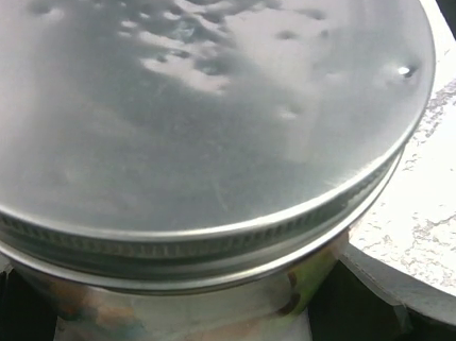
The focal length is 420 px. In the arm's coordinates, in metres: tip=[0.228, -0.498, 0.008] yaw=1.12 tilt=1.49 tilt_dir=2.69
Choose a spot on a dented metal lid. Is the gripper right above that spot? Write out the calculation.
Dented metal lid: pixel (154, 84)
Spot straight below the gripper: (186, 233)
Error right in the image ≈ 0.001 m
Error up in the image ≈ -0.026 m (measured in the arm's xy plane; from this camera angle, the point appears above the landing spot)
Image right, in the arm's axes = (cos(yaw), sin(yaw)) = (cos(1.12), sin(1.12)) = (0.436, 0.900)
Image up, in the arm's axes = (-sin(yaw), cos(yaw)) = (-0.900, 0.436)
Move = error right * image right + error up * image up = 0.001 * (0.436, 0.900) + (-0.026) * (-0.900, 0.436) = (0.024, -0.010) m
Goal = tip + move = (0.228, -0.498) + (0.024, -0.010) = (0.252, -0.508) m
Distance to move = sqrt(0.024^2 + (-0.010)^2) = 0.026 m
Lined up (within 0.02 m)? 0.026 >= 0.02, so no
